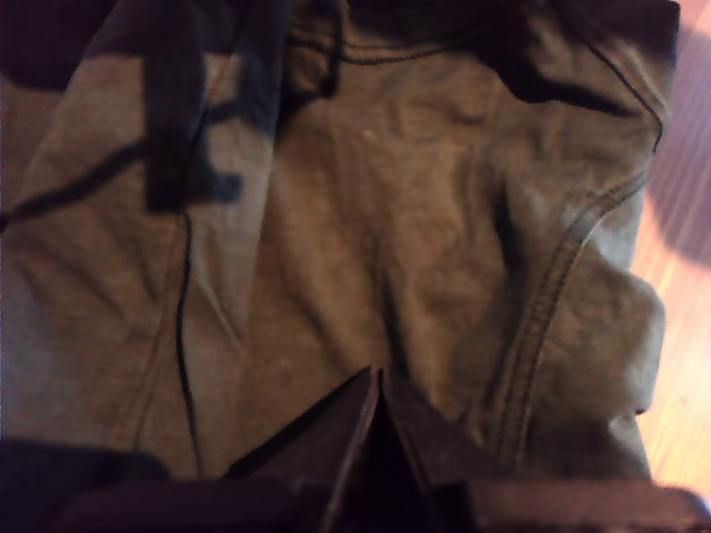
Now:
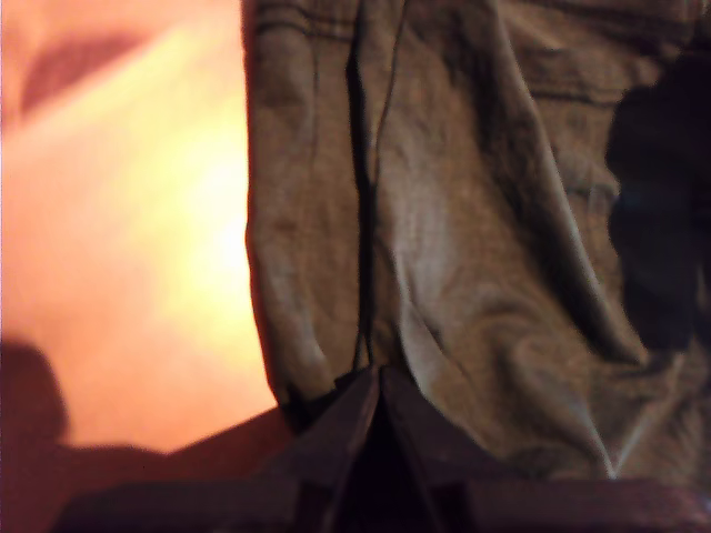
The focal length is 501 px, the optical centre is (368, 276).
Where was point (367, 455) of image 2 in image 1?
on the gripper
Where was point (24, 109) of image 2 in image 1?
out of view
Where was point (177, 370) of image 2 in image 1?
out of view
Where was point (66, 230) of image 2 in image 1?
out of view
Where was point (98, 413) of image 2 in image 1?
out of view
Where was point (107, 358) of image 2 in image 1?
out of view
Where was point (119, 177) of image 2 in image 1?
out of view
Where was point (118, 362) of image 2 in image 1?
out of view
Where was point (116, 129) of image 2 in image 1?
out of view
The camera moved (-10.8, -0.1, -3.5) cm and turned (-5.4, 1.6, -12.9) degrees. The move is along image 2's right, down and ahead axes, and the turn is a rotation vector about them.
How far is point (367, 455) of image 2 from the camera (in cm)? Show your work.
Match in image 1: it moves with the camera, so can't triangulate
Depth ≈ 10.6 cm
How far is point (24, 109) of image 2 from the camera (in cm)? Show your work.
Match in image 1: out of view, so can't triangulate
Depth ≈ 10.6 cm
